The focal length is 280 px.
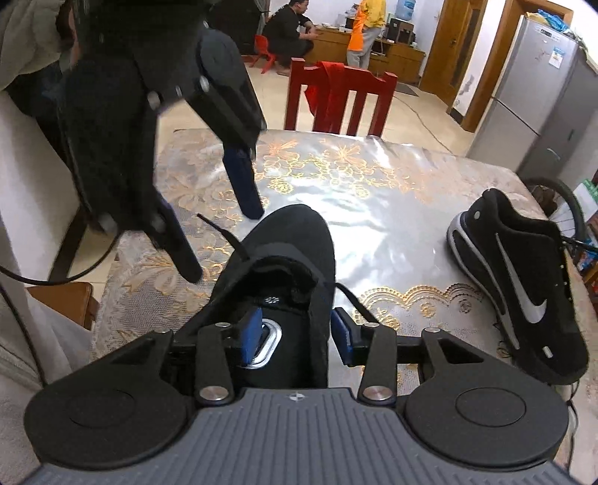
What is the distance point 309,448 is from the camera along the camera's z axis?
3.8 centimetres

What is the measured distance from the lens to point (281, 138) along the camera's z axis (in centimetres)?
46.8

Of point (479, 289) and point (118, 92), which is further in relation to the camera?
point (479, 289)

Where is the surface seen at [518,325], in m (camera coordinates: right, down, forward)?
(0.258, 0.095, 0.241)

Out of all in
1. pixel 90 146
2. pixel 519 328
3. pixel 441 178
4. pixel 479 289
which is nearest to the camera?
pixel 90 146

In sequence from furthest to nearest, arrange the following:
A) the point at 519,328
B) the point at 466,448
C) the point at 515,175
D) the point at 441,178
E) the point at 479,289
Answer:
the point at 515,175 > the point at 441,178 > the point at 479,289 > the point at 519,328 > the point at 466,448

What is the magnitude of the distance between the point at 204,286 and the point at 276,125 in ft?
6.477

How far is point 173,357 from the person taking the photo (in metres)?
0.081

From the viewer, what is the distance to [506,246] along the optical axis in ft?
0.828

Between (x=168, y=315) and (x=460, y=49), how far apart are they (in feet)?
13.117

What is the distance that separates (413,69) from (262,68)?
207.1cm

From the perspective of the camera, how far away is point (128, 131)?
103mm

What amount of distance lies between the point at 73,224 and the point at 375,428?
1.540 m

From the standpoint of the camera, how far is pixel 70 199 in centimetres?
102.8

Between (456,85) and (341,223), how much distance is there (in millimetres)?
3648

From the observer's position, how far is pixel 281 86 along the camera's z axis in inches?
101.59

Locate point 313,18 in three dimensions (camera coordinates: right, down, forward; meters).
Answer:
(0.209, -2.994, 2.819)

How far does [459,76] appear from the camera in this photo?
103.42 inches

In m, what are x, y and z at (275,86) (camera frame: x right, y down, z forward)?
(-0.236, -1.642, 2.580)

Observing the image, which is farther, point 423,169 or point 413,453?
point 423,169

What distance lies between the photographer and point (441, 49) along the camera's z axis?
104.56 inches

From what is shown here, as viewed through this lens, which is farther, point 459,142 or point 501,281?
point 459,142

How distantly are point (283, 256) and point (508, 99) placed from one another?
7.016 feet
